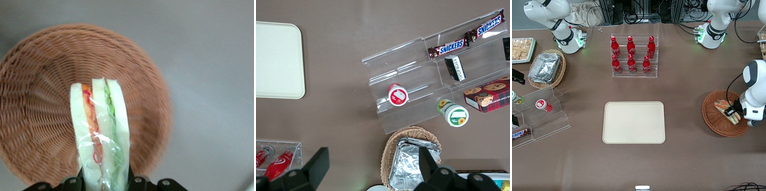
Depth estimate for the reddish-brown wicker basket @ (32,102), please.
28.7 centimeters
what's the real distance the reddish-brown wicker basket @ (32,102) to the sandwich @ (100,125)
21.3 centimeters
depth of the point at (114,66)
28.5 centimeters
